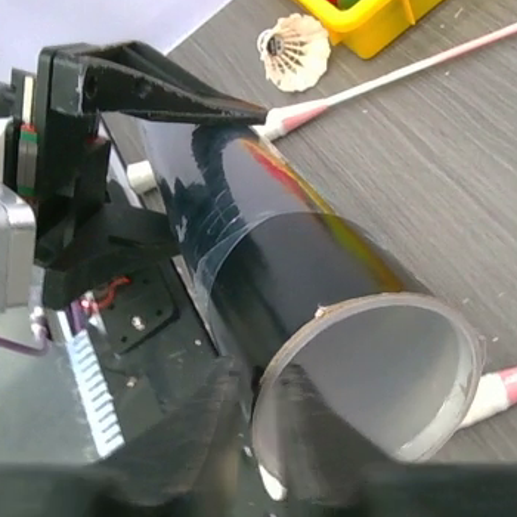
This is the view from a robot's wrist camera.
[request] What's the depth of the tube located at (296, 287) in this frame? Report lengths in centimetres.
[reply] 15.1 cm.
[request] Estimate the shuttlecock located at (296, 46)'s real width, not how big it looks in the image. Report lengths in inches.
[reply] 2.5 in.
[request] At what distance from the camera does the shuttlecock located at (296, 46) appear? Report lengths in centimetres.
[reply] 53.9 cm.
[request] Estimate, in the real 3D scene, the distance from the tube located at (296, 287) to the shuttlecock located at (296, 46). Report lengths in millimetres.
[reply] 456 mm.
